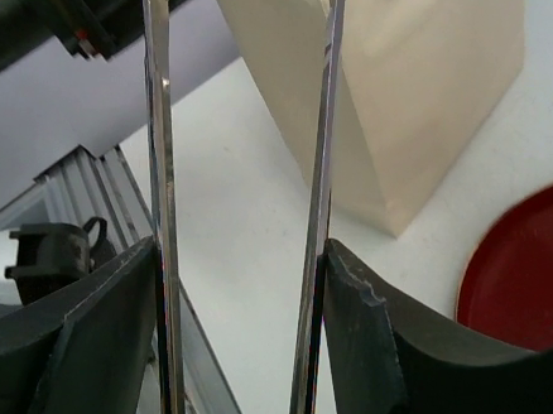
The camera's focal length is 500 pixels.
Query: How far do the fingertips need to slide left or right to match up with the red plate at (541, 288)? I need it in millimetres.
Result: Right by 248 mm.
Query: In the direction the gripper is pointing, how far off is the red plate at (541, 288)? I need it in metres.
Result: 0.126 m.
